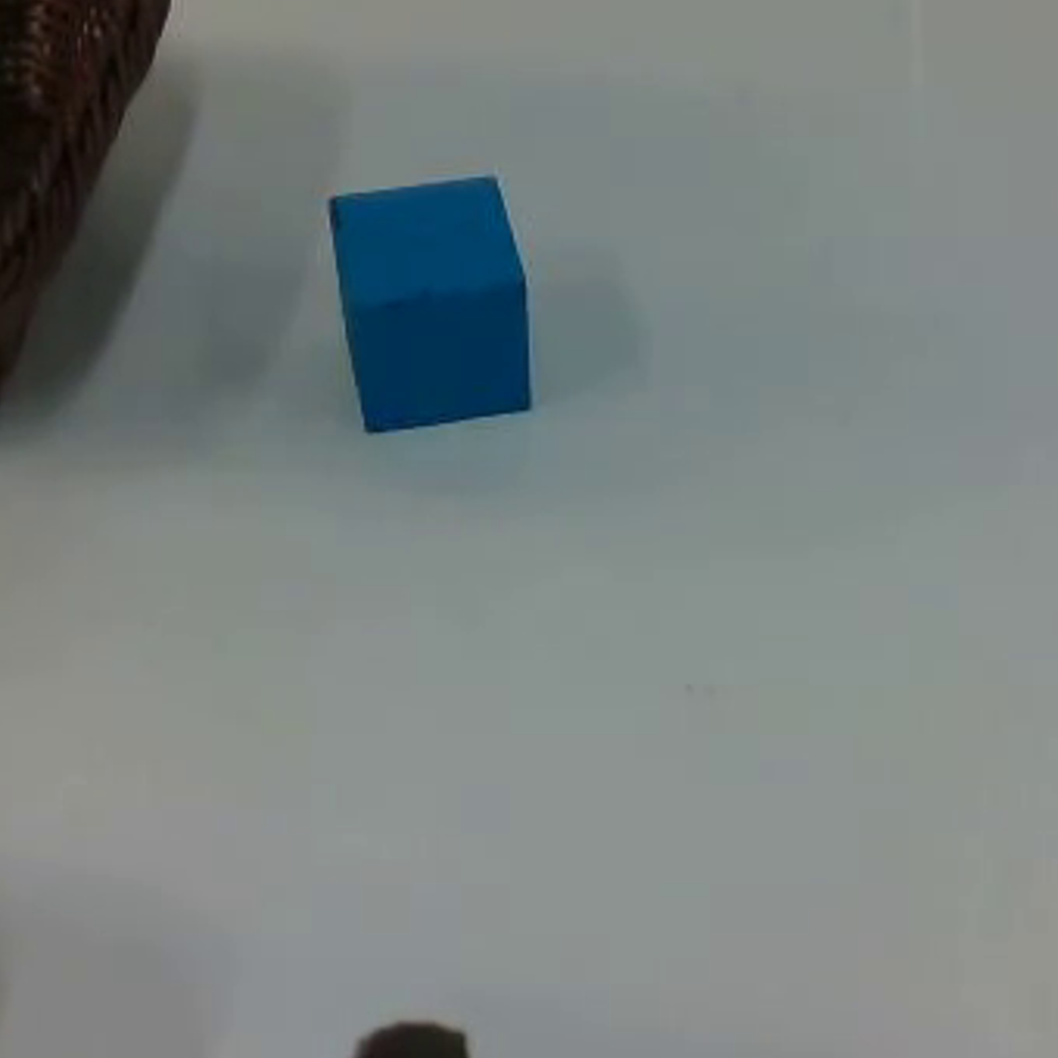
What does the blue cube measure across?
Answer: Measured across, the blue cube comes to 5.0 cm.
Along the viewing direction, how far away is the blue cube?
Answer: The depth of the blue cube is 51.6 cm.
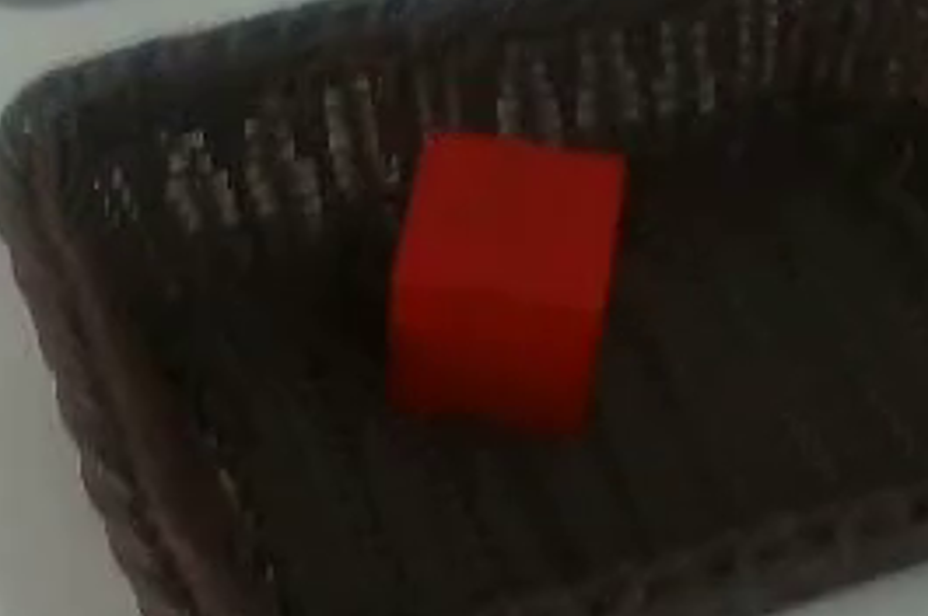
What does the red cube measure across?
Answer: Measured across, the red cube comes to 4.7 cm.
Along the viewing direction, how far away is the red cube?
Answer: The depth of the red cube is 49.9 cm.
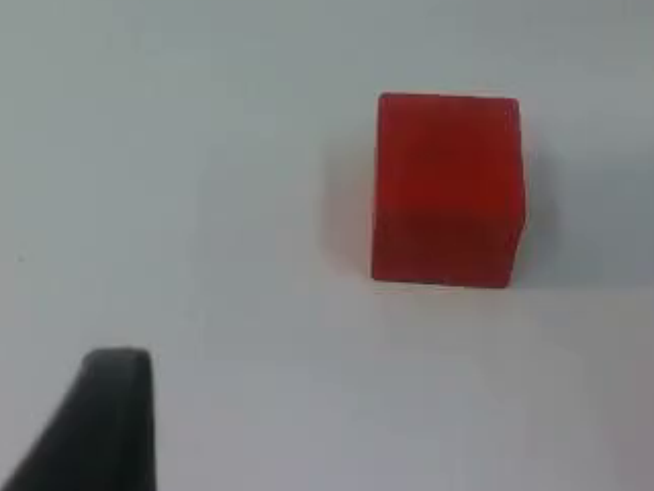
Along the viewing direction, how far away is the red cube?
Answer: The depth of the red cube is 41.7 cm.
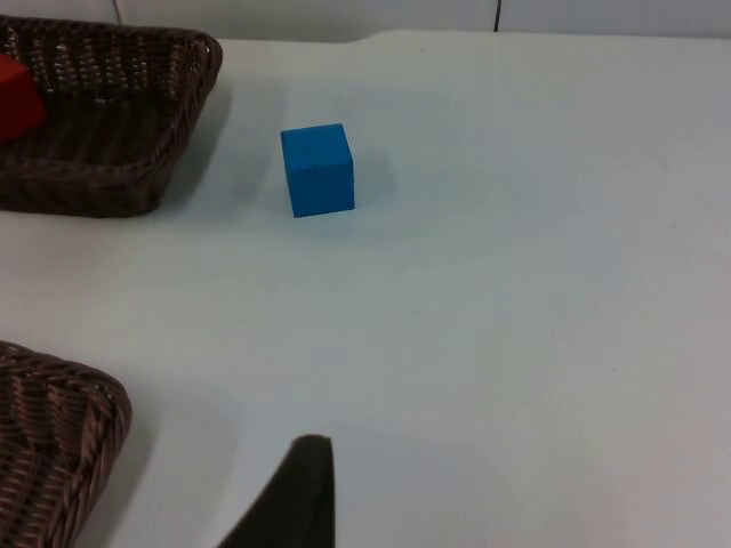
Along the viewing direction, how far away is the blue cube @ [318, 160]?
Answer: The depth of the blue cube @ [318, 160] is 51.5 cm.
